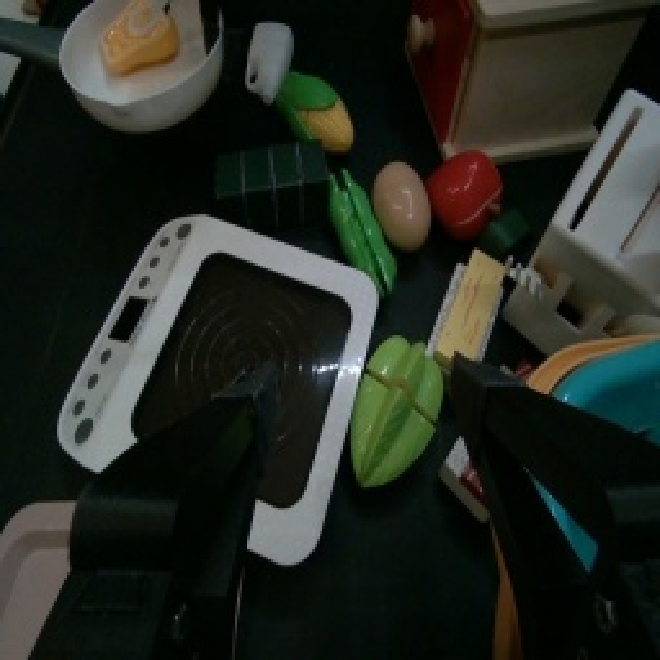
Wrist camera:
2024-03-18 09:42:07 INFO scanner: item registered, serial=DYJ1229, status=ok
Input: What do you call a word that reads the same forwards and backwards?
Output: A palindrome
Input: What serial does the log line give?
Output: DYJ1229
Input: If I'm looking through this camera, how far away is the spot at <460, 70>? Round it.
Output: 0.34 m, roughly.
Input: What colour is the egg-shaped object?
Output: Light brown
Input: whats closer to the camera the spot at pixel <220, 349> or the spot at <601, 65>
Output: The nearer one is the spot at pixel <220, 349>.
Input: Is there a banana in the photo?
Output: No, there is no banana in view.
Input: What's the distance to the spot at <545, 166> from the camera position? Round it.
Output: About 0.40 m from the camera.
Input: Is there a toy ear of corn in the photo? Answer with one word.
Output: Yes
